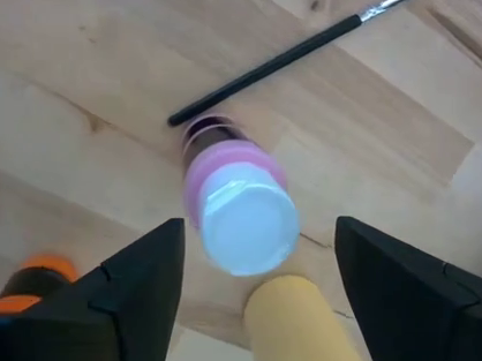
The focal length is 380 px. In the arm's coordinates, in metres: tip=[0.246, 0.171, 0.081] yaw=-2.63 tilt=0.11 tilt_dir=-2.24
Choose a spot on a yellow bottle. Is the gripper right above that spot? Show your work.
Yellow bottle: at (304, 325)
Where the gripper would land: (269, 236)
Gap right in the picture ≈ 0.032 m
Gap up in the picture ≈ -0.079 m
Picture right, in the arm's axes = (cos(yaw), sin(yaw)) = (cos(-2.63), sin(-2.63)) = (-0.872, -0.490)
Picture up, in the arm's axes = (-sin(yaw), cos(yaw)) = (0.490, -0.872)
Move = gap right × picture right + gap up × picture up = 0.032 × (-0.872, -0.490) + (-0.079) × (0.490, -0.872) = (-0.067, 0.053) m
Target = tip + move = (0.246, 0.171) + (-0.067, 0.053) = (0.179, 0.224) m
Length of the move = √((-0.067)² + 0.053²) = 0.085 m
Lined up (within 0.02 m)? 0.085 ≥ 0.02, so no
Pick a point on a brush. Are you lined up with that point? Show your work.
Brush: at (299, 49)
Where the gripper would land: (269, 236)
Gap right in the picture ≈ 0.032 m
Gap up in the picture ≈ 0.052 m
Picture right, in the arm's axes = (cos(yaw), sin(yaw)) = (cos(-2.63), sin(-2.63)) = (-0.872, -0.490)
Picture up, in the arm's axes = (-sin(yaw), cos(yaw)) = (0.490, -0.872)
Move = gap right × picture right + gap up × picture up = 0.032 × (-0.872, -0.490) + 0.052 × (0.490, -0.872) = (-0.002, -0.061) m
Target = tip + move = (0.246, 0.171) + (-0.002, -0.061) = (0.244, 0.110) m
Length of the move = √((-0.002)² + (-0.061)²) = 0.061 m
Lined up (within 0.02 m)? 0.061 ≥ 0.02, so no
